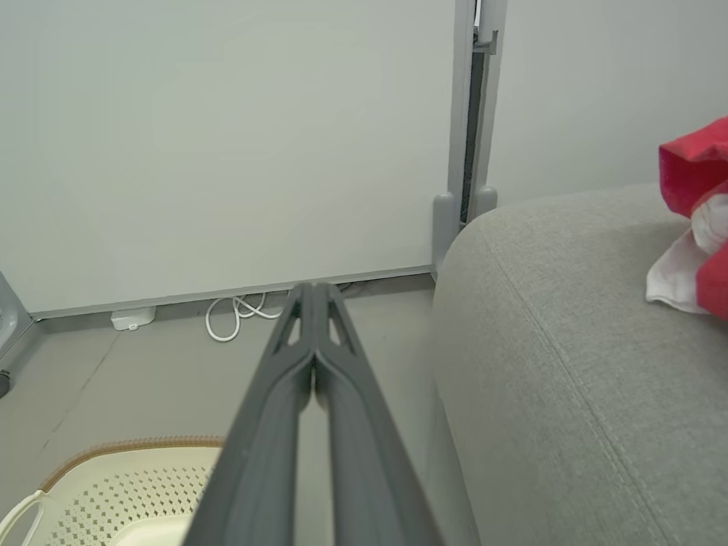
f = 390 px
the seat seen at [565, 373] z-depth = 277 millimetres
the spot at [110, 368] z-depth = 765 millimetres
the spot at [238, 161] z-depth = 685 millimetres
